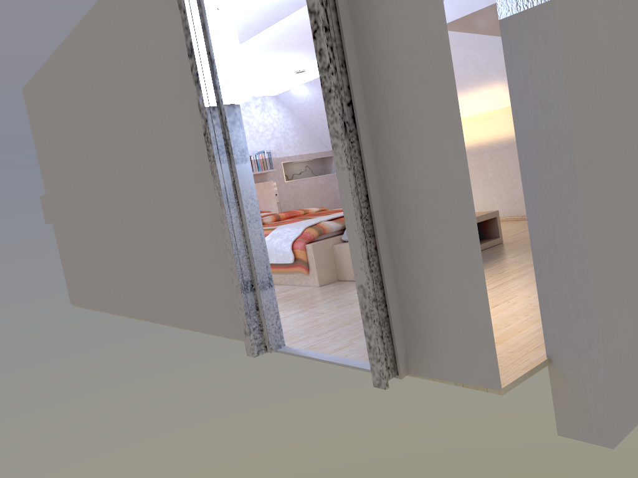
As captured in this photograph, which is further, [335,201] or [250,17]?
[335,201]

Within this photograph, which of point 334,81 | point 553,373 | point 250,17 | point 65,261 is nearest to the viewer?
point 334,81

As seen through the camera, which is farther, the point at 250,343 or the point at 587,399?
the point at 250,343

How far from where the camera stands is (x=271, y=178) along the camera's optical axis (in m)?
7.94

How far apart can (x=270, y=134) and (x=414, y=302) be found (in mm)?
6126

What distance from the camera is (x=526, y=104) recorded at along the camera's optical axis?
2041 mm

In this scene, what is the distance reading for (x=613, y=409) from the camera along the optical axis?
2.06m

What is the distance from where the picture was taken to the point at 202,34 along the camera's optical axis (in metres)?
2.77

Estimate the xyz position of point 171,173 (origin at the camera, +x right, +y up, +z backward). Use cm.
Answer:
(-97, 43, -361)

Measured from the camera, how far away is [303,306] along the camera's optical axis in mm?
3905

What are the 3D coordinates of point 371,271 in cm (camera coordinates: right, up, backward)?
(21, -13, -221)

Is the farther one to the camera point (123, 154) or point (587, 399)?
point (123, 154)

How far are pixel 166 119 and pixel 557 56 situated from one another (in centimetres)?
240

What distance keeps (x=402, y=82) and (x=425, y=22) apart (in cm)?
22

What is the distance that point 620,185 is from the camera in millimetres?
2169

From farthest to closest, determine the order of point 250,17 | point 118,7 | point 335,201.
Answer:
point 335,201, point 250,17, point 118,7

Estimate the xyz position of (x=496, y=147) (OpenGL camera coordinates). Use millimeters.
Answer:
(2094, 1082, -6504)

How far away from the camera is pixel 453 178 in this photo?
6.32 feet

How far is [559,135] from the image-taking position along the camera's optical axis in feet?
6.47

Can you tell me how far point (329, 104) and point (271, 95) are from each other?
20.2ft

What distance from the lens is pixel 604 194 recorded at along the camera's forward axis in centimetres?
208

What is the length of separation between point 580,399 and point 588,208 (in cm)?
74

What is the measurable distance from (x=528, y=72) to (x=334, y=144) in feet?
2.46
